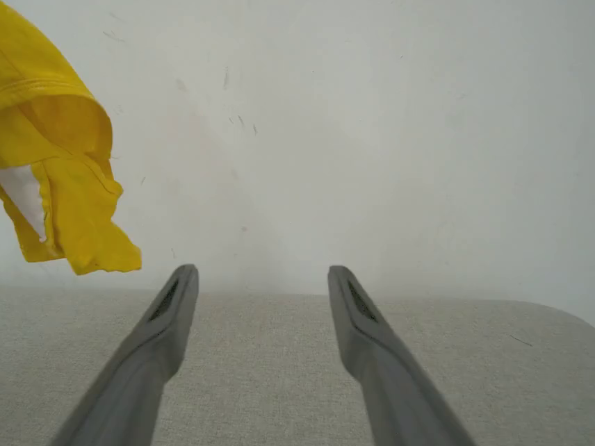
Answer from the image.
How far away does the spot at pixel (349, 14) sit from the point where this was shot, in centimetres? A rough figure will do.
~44 centimetres.
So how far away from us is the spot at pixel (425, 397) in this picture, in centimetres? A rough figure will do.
~6 centimetres.
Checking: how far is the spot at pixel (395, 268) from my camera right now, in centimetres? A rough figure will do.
~55 centimetres.
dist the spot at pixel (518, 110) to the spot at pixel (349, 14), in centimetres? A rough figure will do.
~24 centimetres.
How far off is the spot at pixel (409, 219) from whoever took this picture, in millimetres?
~520 millimetres.
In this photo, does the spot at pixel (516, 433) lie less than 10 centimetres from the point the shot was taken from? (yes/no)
No.
